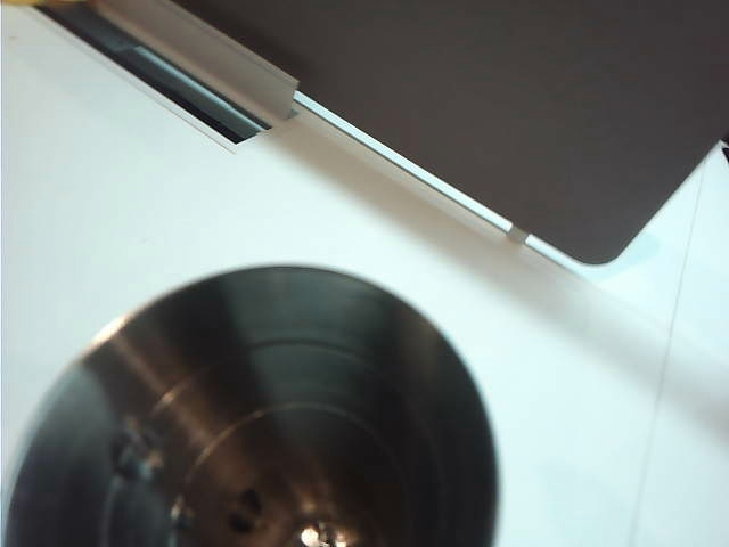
how far away is point x=46, y=87 from the camera in this shot
[millimetres] -> 565mm.
I want to know how far point x=658, y=438 is from the camera. [millimetres] -> 472mm.
Between point x=67, y=130 and point x=122, y=260, how far is it, in millimetres? -> 189mm.
Farther one, point x=67, y=130 or point x=122, y=260? -> Point x=67, y=130.
